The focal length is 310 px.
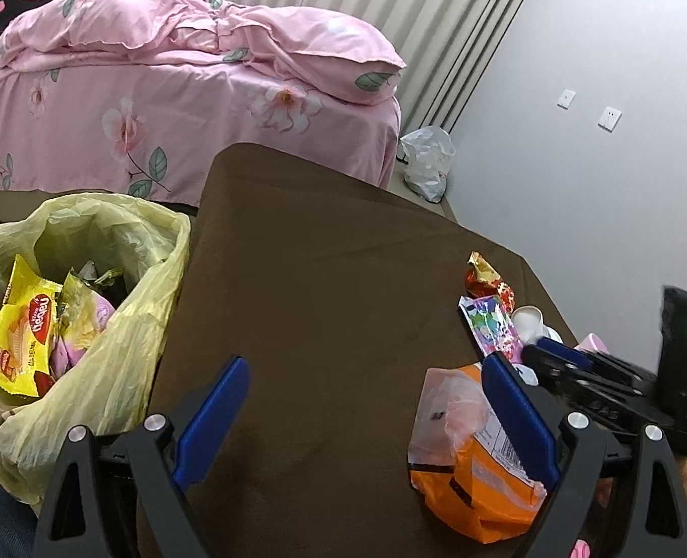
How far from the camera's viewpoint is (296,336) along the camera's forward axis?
0.633 ft

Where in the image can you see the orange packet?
(473, 479)

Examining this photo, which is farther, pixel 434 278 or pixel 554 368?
pixel 434 278

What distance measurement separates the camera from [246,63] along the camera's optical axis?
0.398 m

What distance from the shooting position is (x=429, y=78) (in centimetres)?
178.7

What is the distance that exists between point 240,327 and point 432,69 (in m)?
2.248

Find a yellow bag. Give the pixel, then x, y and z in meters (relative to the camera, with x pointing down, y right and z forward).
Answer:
(115, 358), at (0.042, -0.121, 0.127)

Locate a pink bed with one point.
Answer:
(165, 96)

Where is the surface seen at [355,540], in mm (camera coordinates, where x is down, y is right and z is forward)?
(130, 3, 113)

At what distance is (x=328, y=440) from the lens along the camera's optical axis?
15.1 cm

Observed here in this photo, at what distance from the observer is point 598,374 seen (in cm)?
19.4

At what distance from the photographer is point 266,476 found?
12.3 centimetres

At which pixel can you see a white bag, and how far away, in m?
(428,161), 1.665 m

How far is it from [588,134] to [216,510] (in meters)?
1.328

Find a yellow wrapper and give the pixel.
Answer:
[19,343]

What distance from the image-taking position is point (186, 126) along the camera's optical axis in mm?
418

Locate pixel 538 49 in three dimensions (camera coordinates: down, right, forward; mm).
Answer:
(-1259, 1036, 1081)

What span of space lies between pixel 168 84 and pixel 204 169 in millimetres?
170

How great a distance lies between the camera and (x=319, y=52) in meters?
0.360

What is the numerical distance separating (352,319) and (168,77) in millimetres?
473

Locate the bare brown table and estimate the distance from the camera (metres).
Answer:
(317, 277), 0.241 metres

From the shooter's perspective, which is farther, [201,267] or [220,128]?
[220,128]

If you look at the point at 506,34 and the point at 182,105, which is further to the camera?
the point at 506,34
